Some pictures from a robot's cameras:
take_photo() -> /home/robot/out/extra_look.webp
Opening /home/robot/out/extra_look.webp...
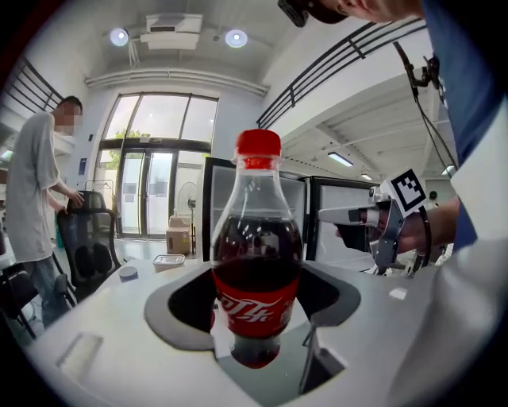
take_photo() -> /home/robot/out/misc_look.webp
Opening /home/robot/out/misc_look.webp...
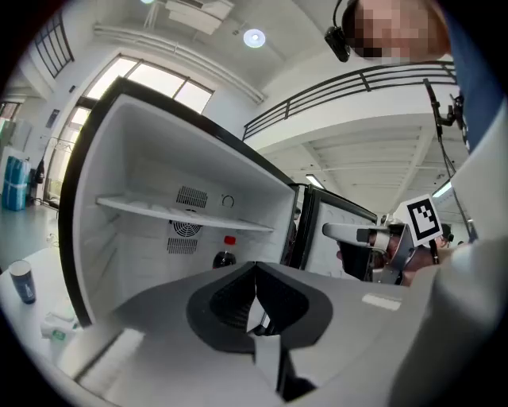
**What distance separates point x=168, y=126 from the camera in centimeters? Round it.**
About 11 centimeters

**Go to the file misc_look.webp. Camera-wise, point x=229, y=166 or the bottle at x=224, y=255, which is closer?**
Point x=229, y=166

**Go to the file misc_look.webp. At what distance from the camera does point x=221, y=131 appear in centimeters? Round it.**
About 15 centimeters

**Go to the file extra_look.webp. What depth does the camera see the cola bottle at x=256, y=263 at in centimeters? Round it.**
About 7 centimeters

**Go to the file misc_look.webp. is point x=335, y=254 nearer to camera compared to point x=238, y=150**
Nope

